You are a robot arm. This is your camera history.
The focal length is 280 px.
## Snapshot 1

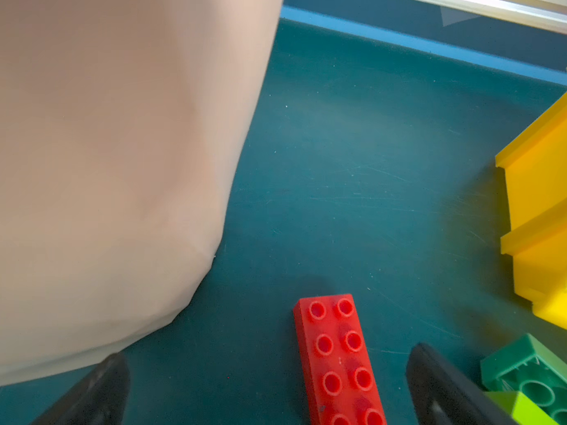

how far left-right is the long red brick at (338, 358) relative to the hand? Roughly 3.8 cm right for the long red brick at (338, 358).
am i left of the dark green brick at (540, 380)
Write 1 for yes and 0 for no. 1
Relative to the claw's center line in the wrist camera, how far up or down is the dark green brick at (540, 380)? Target offset 5.1 cm down.
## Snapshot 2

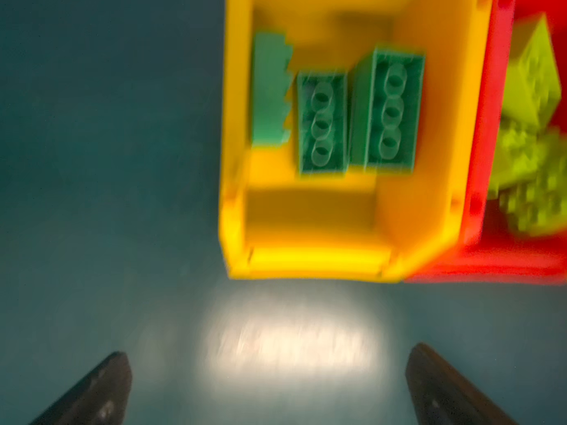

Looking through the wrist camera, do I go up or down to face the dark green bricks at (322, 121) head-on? In the picture, up.
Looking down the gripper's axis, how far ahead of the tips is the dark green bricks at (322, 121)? About 12.5 cm along the axis.
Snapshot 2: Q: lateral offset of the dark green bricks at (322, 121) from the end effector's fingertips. 4.1 cm right.
